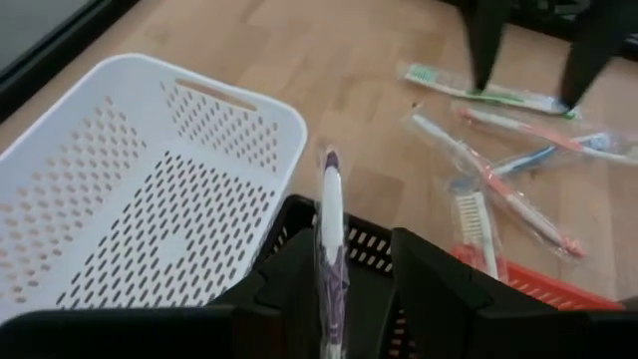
**Q: in the gripper frame, how should the end effector translate to align with the orange tray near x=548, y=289? A rough figure will do.**
13 cm right, 8 cm down.

**Gripper tips nearest to the black basket near x=369, y=235 or the white basket near x=147, y=171?**
The black basket.

**Does the toothbrush near x=532, y=215 lie left or right of the jaws?**
Right.

